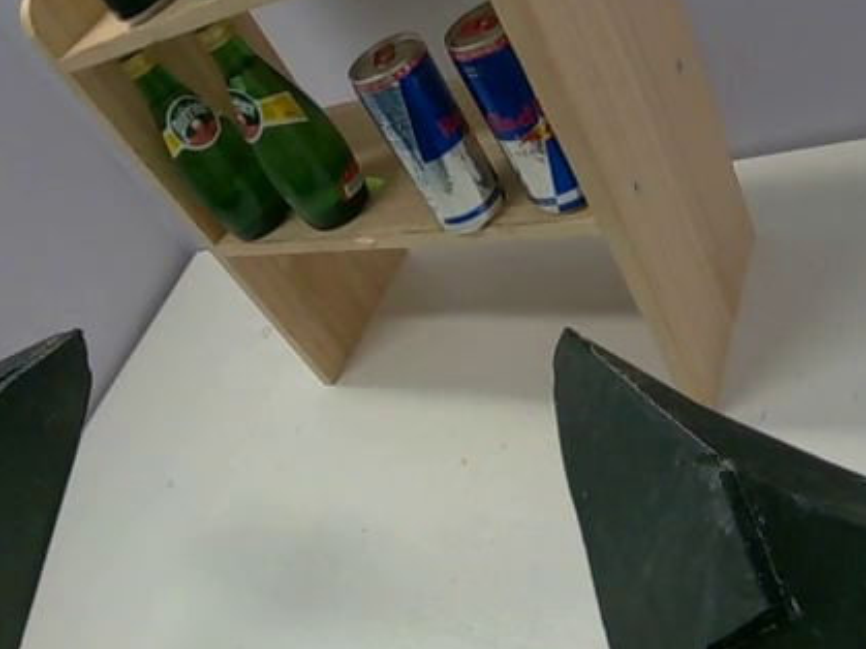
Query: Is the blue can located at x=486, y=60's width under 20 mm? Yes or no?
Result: no
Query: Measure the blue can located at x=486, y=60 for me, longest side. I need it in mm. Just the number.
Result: 138
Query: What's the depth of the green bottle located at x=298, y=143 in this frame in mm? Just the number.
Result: 611
